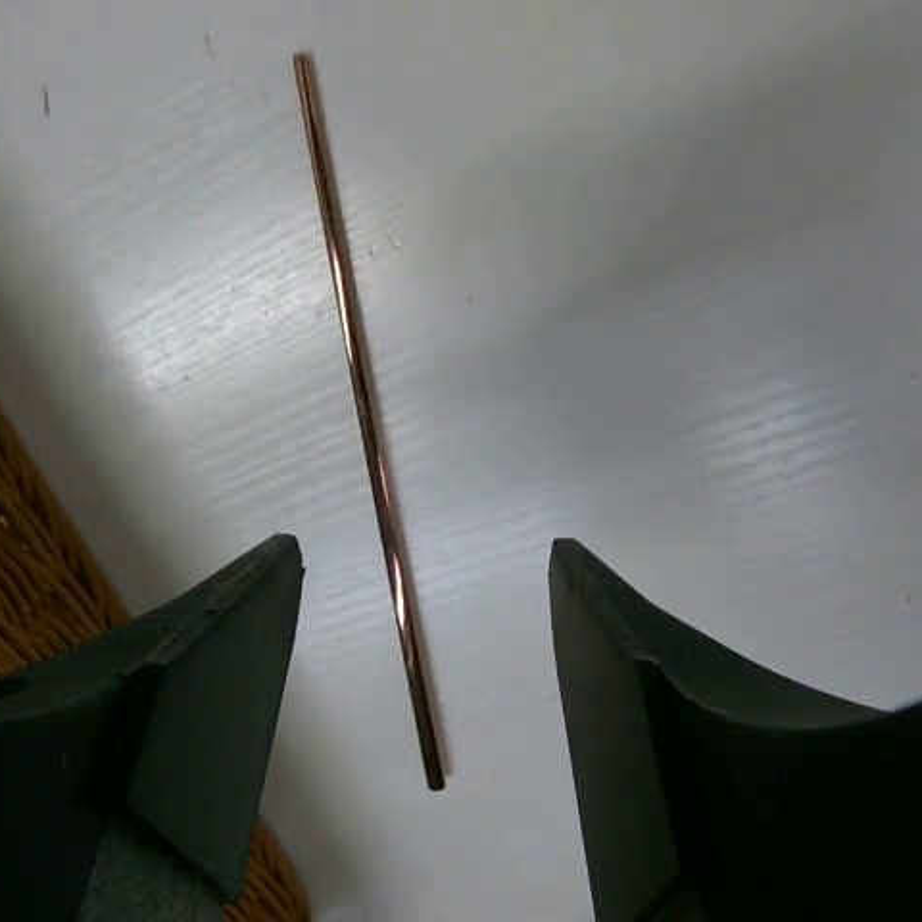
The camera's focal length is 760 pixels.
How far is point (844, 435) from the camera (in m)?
0.204
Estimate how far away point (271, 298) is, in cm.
20.5
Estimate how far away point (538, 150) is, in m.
0.185
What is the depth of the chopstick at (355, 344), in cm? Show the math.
Real span ≈ 23.0 cm
Opposite edges: (301, 52), (438, 790)
Span in pixels = √((438 − 301)² + (790 − 52)²) = 751 px
Distance from the camera = focal length × real span / span in pixels = 760 × 23.0 / 751 = 23.3 cm
